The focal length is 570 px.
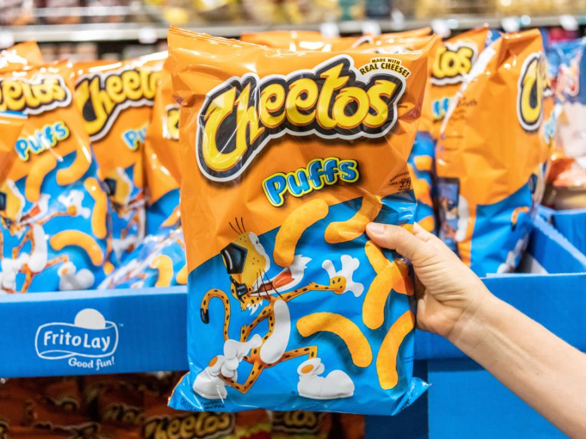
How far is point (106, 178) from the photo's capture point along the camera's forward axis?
123 cm

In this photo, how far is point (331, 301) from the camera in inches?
30.4

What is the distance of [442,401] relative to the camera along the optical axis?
0.93m

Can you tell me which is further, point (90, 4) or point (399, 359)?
point (90, 4)

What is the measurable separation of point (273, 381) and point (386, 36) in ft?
2.51

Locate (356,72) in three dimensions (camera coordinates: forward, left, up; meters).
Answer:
(0.74, -0.08, 0.19)

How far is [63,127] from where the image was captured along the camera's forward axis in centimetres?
110

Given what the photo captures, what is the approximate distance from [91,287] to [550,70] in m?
1.26

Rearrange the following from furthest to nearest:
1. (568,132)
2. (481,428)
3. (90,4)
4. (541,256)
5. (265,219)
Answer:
(90,4) → (568,132) → (541,256) → (481,428) → (265,219)

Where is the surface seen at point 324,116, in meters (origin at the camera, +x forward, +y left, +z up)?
(0.74, -0.04, 0.13)

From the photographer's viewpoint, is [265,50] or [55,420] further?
[55,420]

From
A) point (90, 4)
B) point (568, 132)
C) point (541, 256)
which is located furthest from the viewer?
point (90, 4)

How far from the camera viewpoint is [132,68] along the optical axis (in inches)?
48.6

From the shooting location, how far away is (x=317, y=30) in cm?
253

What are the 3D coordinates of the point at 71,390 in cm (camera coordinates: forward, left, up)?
(120, 46, -36)

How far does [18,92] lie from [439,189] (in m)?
0.84

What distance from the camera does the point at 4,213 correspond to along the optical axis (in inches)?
42.0

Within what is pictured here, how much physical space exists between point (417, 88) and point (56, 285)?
739mm

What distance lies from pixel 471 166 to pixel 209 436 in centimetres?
73

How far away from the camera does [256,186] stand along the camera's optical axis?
29.6 inches

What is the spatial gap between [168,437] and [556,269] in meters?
0.80

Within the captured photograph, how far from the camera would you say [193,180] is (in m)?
0.77

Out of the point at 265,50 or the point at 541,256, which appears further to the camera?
the point at 541,256
